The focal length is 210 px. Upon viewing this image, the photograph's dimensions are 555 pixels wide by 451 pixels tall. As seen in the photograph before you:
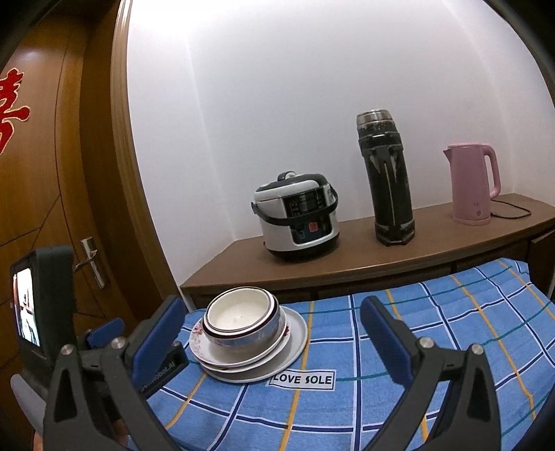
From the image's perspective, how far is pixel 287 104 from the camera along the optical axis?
2.308 ft

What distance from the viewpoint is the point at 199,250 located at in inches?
27.00

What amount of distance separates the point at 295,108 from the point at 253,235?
55.3cm

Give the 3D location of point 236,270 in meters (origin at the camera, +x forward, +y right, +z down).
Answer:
(0.589, -0.098, 0.094)

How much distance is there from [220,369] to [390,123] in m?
0.604

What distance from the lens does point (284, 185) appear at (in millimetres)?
487

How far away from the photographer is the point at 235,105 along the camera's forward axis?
29.51 inches

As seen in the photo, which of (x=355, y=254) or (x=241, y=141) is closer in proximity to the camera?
(x=355, y=254)

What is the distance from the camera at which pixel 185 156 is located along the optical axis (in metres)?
0.666

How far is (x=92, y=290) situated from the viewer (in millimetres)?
449

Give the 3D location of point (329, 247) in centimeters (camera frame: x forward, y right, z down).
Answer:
(56.7, 16.0, 2.8)

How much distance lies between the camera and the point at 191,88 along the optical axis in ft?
2.320

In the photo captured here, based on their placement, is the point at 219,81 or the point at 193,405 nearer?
the point at 193,405

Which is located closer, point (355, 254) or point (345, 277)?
point (345, 277)

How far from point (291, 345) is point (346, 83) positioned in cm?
86.2

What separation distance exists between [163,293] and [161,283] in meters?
0.029

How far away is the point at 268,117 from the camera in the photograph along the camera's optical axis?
2.419ft
